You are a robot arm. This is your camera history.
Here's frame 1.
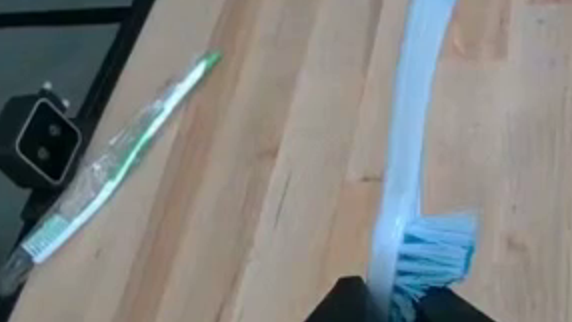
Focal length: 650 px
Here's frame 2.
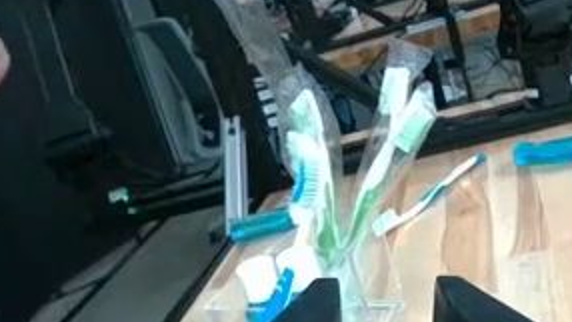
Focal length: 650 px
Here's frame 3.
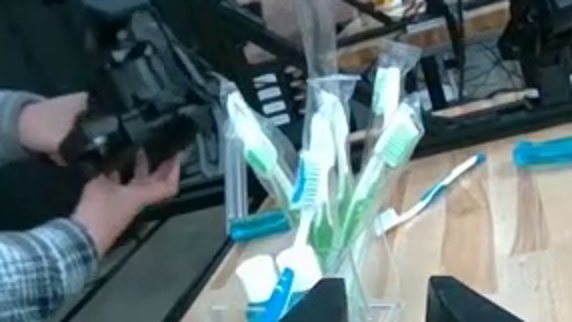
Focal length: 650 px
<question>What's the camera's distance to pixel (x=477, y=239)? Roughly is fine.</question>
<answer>531 mm</answer>
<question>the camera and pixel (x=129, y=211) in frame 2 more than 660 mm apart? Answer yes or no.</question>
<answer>yes</answer>
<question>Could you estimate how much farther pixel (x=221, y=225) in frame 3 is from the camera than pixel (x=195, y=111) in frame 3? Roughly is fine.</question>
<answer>332 mm</answer>
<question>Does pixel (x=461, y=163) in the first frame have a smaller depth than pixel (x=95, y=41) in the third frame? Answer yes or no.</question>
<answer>yes</answer>
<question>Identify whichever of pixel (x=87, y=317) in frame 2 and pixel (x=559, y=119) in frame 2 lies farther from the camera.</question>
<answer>pixel (x=87, y=317) in frame 2</answer>
